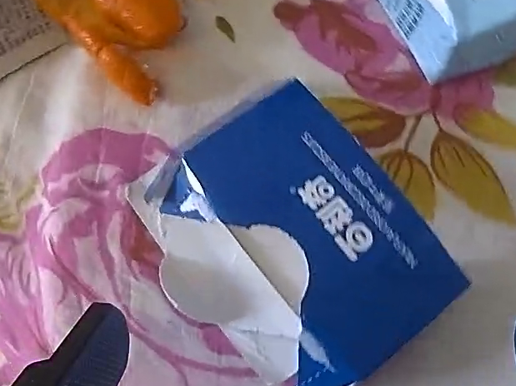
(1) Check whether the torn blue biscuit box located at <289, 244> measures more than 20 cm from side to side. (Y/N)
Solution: N
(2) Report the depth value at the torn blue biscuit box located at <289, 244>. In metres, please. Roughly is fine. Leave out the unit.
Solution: 0.15
